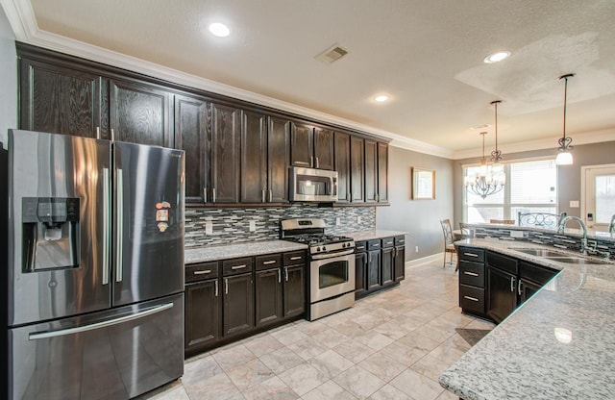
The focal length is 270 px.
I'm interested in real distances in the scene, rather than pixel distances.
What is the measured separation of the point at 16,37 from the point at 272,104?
2186mm

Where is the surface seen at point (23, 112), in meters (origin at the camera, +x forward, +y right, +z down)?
(1.91, -2.03, -0.62)

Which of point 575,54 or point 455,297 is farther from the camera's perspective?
point 455,297

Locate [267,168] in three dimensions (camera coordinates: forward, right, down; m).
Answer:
(3.19, -0.48, -0.37)

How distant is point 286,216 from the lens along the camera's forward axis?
3.72m

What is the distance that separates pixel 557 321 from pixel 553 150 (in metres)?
5.87

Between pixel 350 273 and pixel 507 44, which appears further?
pixel 350 273

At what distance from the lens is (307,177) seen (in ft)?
11.5

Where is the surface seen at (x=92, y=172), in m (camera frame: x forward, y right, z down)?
(1.75, -1.41, -0.18)

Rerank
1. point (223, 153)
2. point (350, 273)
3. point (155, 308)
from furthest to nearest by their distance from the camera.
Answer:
point (350, 273)
point (223, 153)
point (155, 308)

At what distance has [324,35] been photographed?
2057mm

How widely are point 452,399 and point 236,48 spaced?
317 centimetres

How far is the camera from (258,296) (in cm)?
280

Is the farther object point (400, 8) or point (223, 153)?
point (223, 153)

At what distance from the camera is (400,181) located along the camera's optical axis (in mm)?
5453

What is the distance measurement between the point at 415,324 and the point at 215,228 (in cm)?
256

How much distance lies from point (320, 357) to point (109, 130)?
2692 mm

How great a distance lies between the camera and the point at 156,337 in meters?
2.00

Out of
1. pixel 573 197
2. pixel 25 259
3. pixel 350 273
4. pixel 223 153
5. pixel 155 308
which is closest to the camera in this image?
pixel 25 259

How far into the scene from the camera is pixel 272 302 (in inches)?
115

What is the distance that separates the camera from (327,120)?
3959 millimetres

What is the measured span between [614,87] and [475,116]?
1376 mm

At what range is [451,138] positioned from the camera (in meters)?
5.45
